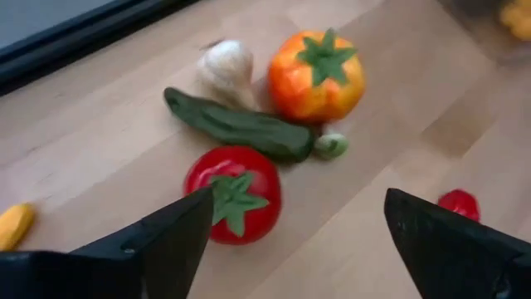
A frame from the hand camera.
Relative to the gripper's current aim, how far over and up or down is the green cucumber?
About 3.4cm to the left and 0.4cm up.
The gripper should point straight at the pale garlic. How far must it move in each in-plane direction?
4.3cm to the left and 4.6cm up.
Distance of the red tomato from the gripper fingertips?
Approximately 6.3cm.
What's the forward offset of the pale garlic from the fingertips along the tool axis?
Still 12.0cm.
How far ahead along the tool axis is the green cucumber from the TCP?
Roughly 10.5cm ahead of the tips.
